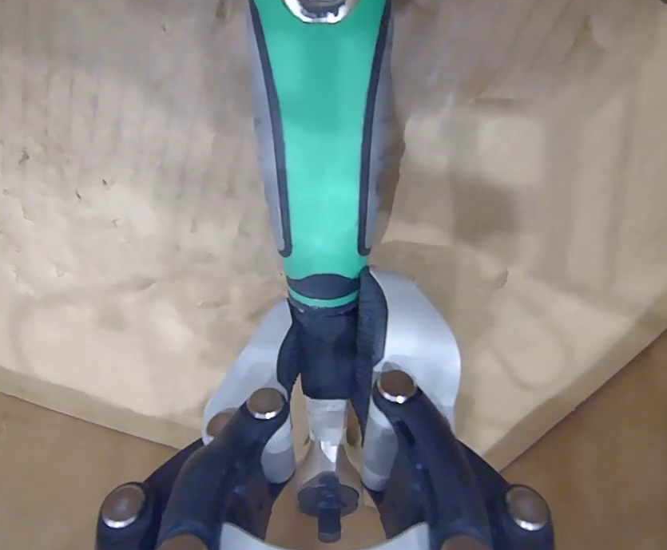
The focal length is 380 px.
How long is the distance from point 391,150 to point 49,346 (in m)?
0.149

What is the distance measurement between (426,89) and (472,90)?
0.011 meters

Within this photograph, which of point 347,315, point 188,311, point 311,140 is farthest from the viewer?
point 188,311

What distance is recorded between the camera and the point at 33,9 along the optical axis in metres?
0.094

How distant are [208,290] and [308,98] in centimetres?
8.2

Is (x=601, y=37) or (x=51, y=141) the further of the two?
(x=51, y=141)

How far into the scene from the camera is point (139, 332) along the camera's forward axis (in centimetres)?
14.7

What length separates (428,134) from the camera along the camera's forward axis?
0.103 m

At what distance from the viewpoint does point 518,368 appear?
5.57 inches

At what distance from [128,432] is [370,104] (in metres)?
0.176

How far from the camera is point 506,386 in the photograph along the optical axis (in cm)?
14.7

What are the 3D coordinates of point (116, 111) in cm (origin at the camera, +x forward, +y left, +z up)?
(10.6, 5.9, 4.4)

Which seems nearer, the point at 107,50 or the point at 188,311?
the point at 107,50

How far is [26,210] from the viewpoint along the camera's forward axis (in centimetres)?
12.4

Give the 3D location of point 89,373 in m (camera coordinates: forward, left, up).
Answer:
(0.158, 0.099, -0.041)

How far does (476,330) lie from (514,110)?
7.3 cm

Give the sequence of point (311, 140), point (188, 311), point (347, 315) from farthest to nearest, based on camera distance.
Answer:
point (188, 311) > point (347, 315) > point (311, 140)

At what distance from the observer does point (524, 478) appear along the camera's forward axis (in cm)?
16.5

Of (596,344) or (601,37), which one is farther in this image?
(596,344)

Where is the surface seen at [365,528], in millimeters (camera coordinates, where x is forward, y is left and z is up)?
(176, -14, -119)

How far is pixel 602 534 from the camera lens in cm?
12.7

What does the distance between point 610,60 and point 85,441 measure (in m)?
0.228

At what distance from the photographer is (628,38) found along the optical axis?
0.285 ft
